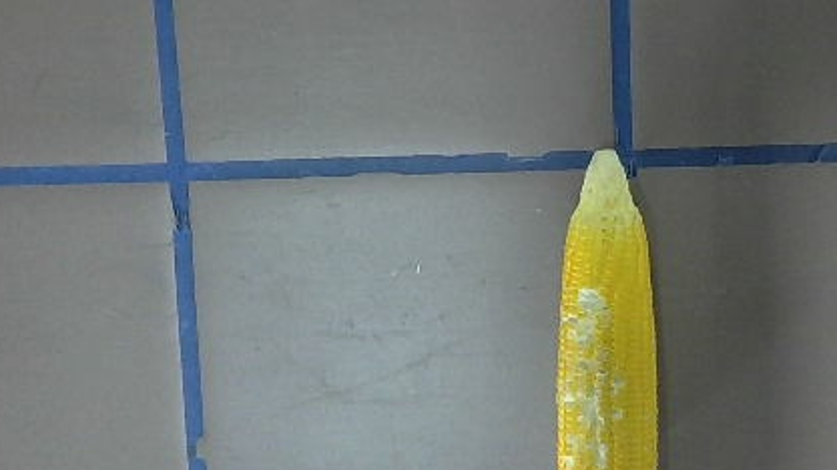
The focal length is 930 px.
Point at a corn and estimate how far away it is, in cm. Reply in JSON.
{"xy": [609, 322], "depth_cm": 47.5}
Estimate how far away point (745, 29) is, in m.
0.482
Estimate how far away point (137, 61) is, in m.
0.485
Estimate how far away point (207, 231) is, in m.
0.496
